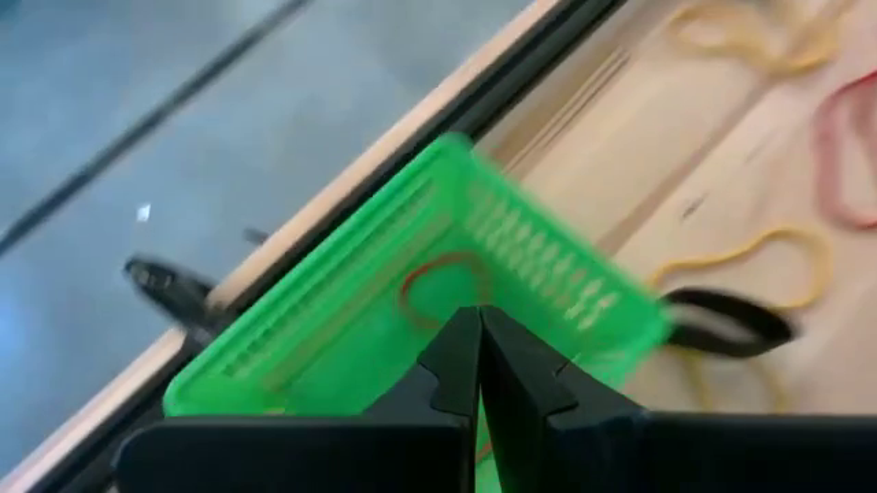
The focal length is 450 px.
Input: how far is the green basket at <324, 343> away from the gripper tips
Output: That's about 126 millimeters.
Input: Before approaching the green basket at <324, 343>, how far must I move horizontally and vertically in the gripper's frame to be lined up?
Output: Go 67 millimeters left and 59 millimeters down.
